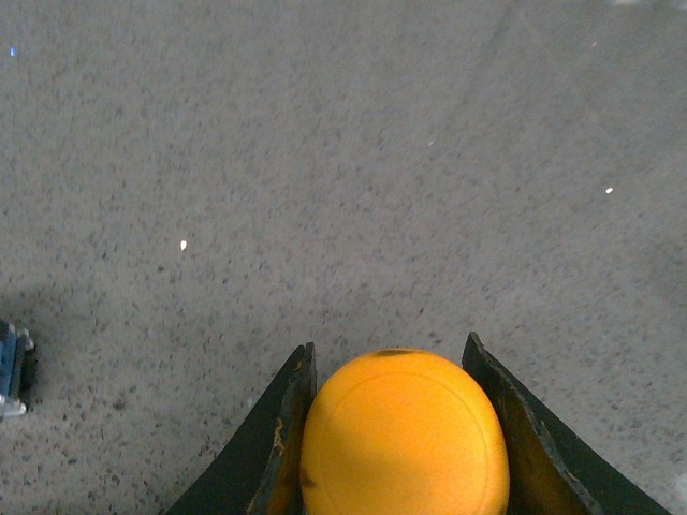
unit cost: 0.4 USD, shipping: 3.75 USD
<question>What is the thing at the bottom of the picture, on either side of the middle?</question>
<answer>It is a pair of dark gripper fingers.</answer>
<question>Of the spot at (20, 491) and the spot at (31, 246), which sits deeper in the scene? Answer in a sentence.</question>
<answer>The more distant is the spot at (31, 246).</answer>
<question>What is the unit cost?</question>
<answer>The unit cost is 0.4 USD.</answer>
<question>is the spot at (351, 19) behind the yellow cap at (403, 436) depth-wise</question>
<answer>yes</answer>
<question>The spot at (616, 381) — depth (millimeters)? Answer in a sentence.</question>
<answer>The camera is 227 mm from the spot at (616, 381).</answer>
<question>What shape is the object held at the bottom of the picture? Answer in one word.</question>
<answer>Round</answer>
<question>Please give distance of the spot at (20, 491) from the yellow cap at (403, 436). (in millimeters) Tell me briefly.</question>
<answer>Around 158 mm, point to point.</answer>
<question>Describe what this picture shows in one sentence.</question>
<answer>A dark gripper holds a smooth orange object above a speckled grey surface, with part of a blue and silver item at the left edge.</answer>
